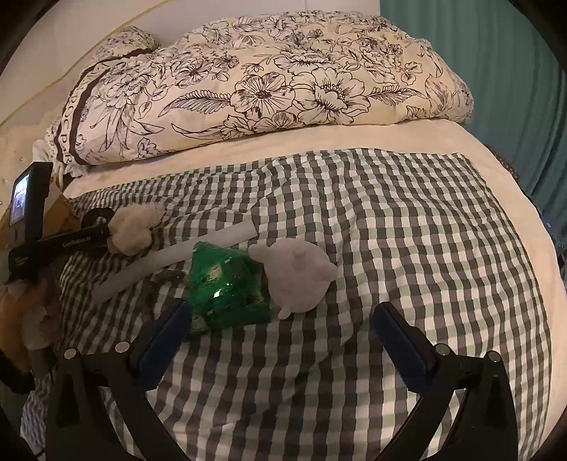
In three-dimensional space, how far apart are the point at (x=253, y=351) and the point at (x=245, y=419)? -> 5.4 cm
Say the depth of the point at (x=318, y=173). -> 24.2 cm
How much is the distance from the point at (x=118, y=244) to the point at (x=332, y=131)? -> 35.5 cm
The point at (x=118, y=244) — depth? -> 19.7 cm
Please identify which of the point at (x=243, y=220) and the point at (x=203, y=378) is nearest the camera. -> The point at (x=203, y=378)
the depth at the point at (x=253, y=351)? -> 14.8 cm
Can you tell how far the point at (x=245, y=419) is from the camera? -> 11.2 cm
